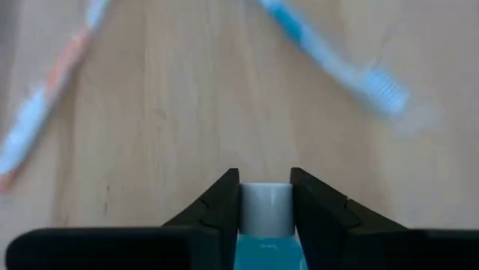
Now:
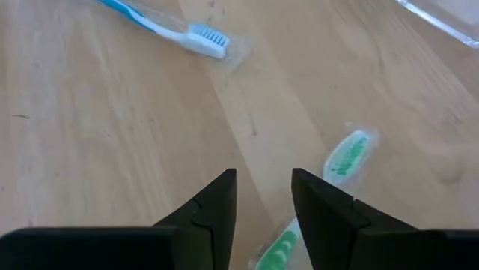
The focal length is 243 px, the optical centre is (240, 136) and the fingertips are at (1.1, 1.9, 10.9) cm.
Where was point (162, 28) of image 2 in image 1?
[332, 62]
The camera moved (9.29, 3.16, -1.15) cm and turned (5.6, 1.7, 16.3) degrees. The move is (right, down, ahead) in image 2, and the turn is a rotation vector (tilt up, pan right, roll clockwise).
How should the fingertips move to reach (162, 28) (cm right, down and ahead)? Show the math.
In image 1: (332, 62)
Lens distortion: small
Without the rotation = (332, 62) rotated by (-5.6, -1.7, -16.3) degrees = (301, 67)
Shift in x = 301 - 162 = 139 px
Pixels from centre = 301 - 240 = 61 px
Depth = (focal length * move right - pixels from centre * move ahead) / shift = (243 * 9.29 - 61 * (-1.15)) / 139 = (2257.47 - (-70.15)) / 139 = 2327.62 / 139 = 16.7 cm
Right of the camera = (x - centre x) * depth / focal length = (162 - 240) * 16.7 / 243 = -5.4 cm
Down from the camera = (y - centre y) * depth / focal length = (28 - 136) * 16.7 / 243 = -7.4 cm
From the fingertips = (right, down, depth) - fingertips = (-5.4, -7.4, 16.7) - (1.1, 1.9, 10.9) = (-6.5, -9.3, 5.8) cm
Between the fingers? no
